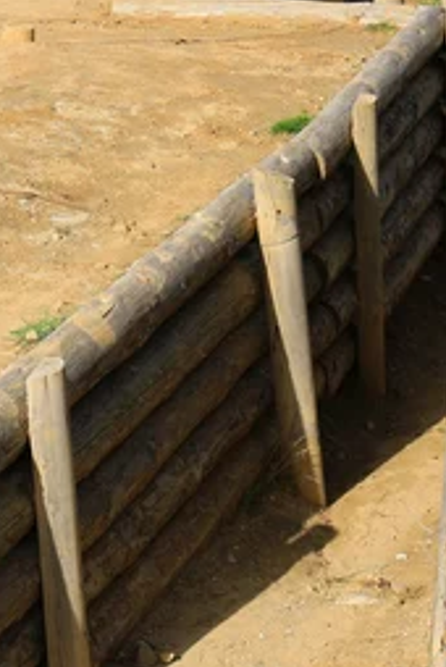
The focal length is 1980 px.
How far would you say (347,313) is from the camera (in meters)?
9.56

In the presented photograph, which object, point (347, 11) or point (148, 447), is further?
point (347, 11)

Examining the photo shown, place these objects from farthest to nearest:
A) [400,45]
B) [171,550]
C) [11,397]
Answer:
[400,45] > [171,550] > [11,397]

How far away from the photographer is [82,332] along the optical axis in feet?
22.3

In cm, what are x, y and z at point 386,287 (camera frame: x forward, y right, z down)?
(1031, 86, -24)

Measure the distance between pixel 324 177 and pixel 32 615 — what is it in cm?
316

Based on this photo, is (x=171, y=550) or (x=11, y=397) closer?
(x=11, y=397)

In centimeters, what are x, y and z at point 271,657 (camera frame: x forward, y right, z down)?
(717, 18, 116)

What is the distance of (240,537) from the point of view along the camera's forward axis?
8.22 m

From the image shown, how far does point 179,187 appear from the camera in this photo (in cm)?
937

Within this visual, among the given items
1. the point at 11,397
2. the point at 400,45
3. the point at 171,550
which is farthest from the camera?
the point at 400,45

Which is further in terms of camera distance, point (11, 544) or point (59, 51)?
point (59, 51)

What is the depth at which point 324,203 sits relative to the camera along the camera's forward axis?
360 inches

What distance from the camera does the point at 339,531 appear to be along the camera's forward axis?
840cm

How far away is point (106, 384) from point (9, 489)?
0.85 m

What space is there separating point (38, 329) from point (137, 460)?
734 millimetres

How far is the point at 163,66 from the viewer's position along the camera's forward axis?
11.2 meters

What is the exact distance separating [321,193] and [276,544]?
5.92ft

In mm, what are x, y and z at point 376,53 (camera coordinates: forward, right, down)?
(10713, 838, -1526)

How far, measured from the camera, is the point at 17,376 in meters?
6.37

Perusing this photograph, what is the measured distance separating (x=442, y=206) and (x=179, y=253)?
14.7ft

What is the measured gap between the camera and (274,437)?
28.2 ft

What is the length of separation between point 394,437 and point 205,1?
3921 millimetres
